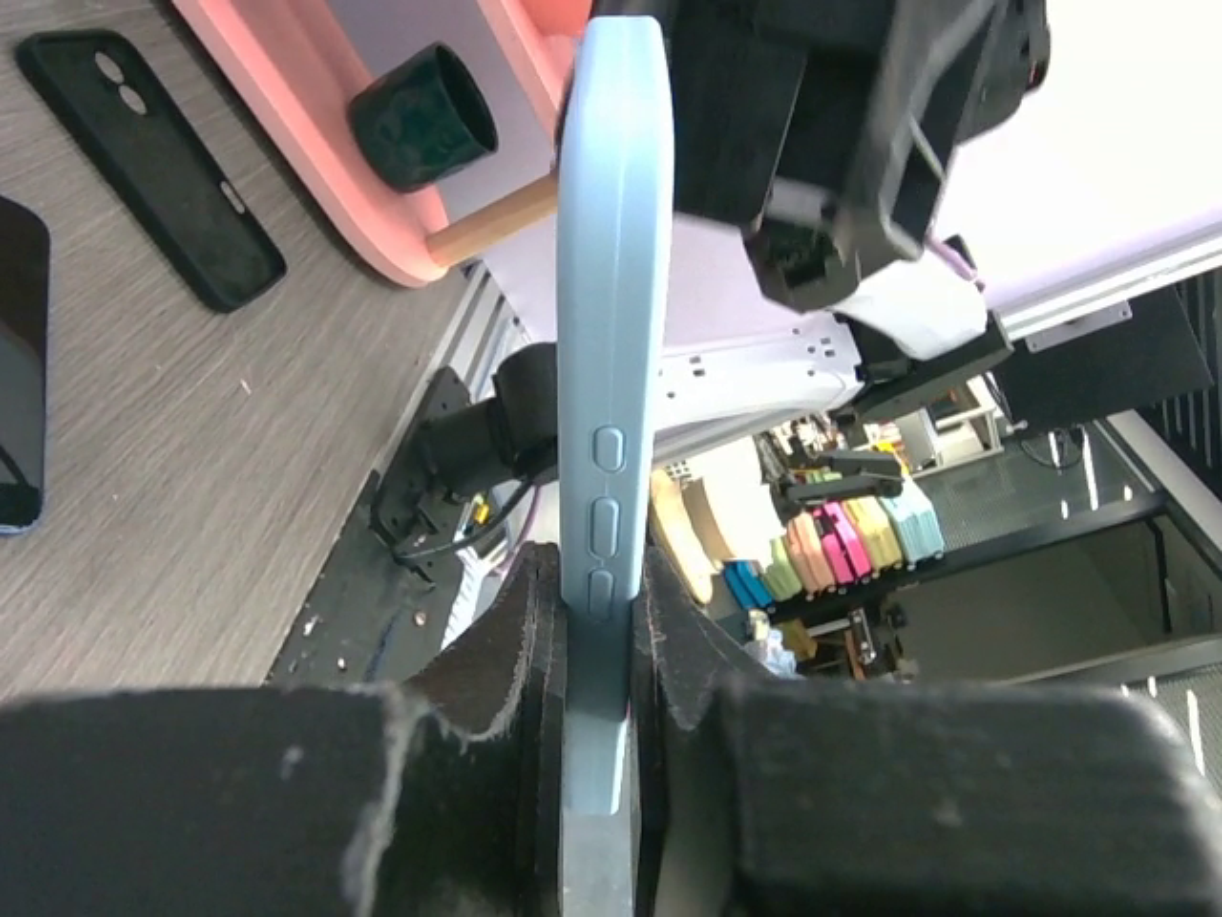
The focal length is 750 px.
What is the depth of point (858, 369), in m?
0.542
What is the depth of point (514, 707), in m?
0.069
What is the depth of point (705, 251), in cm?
77.5
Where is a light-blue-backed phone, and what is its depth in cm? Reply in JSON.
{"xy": [617, 151], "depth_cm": 7.7}
